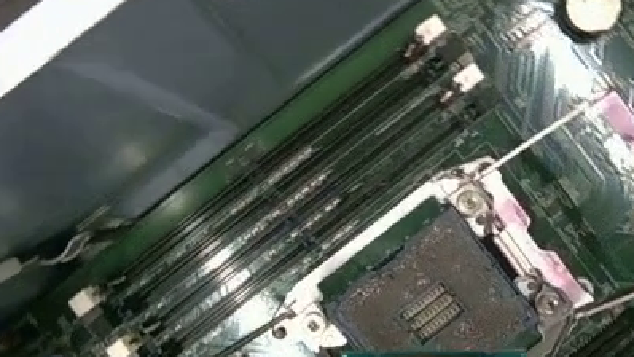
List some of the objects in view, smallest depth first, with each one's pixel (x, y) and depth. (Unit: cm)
1. black RAM slot: [368, 198]; 22.7 cm
2. black RAM slot: [265, 209]; 22.7 cm

